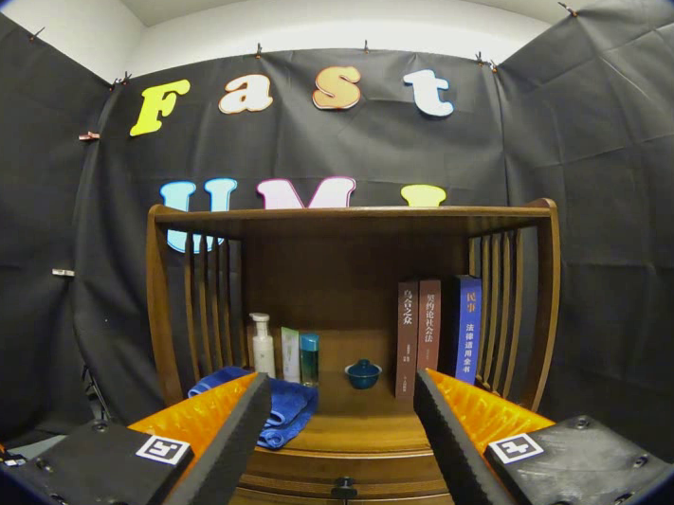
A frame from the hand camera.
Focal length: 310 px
Q1. Please tell me the depth of the cabinet near (351, 313) as seen from the camera. Reply in plain English.
A1. The cabinet near (351, 313) lies at roughly 70.6 cm from the camera.

Q2. Of the point at (185, 62) and the point at (117, 230), which lies nearer to the camera? Reply in plain English.
A2. Comparing how far the point at (185, 62) and the point at (117, 230) are from the camera, the nearer is the point at (117, 230).

Q3. What's the length of the vector from the point at (117, 230) to the point at (351, 385)? Reply in plain English.
A3. The distance from the point at (117, 230) to the point at (351, 385) is 110.8 cm.

Q4. Work out how far the point at (102, 340) is from the camera's viewpoint. Reply in plain English.
A4. From the lens, the point at (102, 340) is about 100.9 cm away.

Q5. What is the depth value of the point at (475, 329)? Reply in plain English.
A5. The camera is separated from the point at (475, 329) by 48.9 cm.

